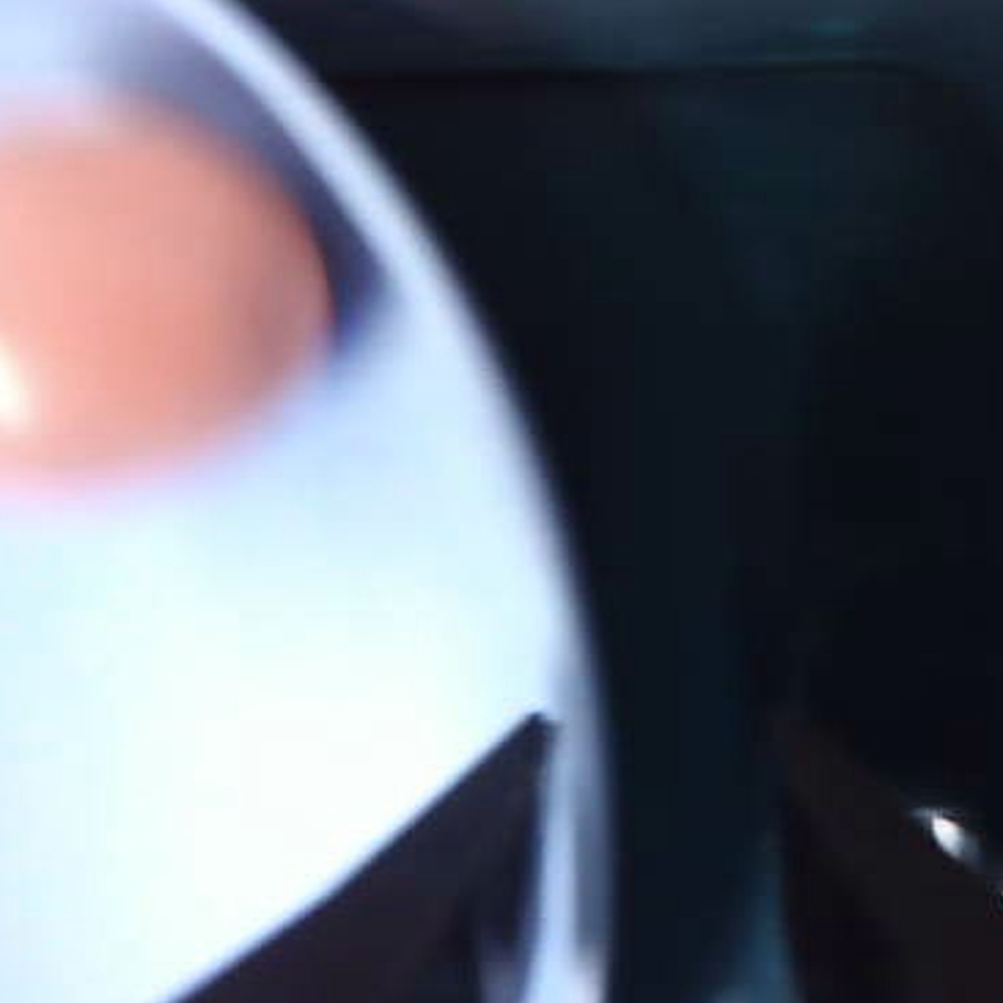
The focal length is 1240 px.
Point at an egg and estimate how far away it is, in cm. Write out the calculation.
Location: (70, 292)
Edges: (18, 109), (100, 477)
Apparent span = √((100 - 18)² + (477 - 109)²) = 377 px
Real span ≈ 3.8 cm
Distance from the camera = focal length · real span / apparent span = 1240 · 3.8 / 377 = 12.5 cm
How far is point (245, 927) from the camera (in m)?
0.169
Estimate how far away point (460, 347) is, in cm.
13.0
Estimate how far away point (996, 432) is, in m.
0.114
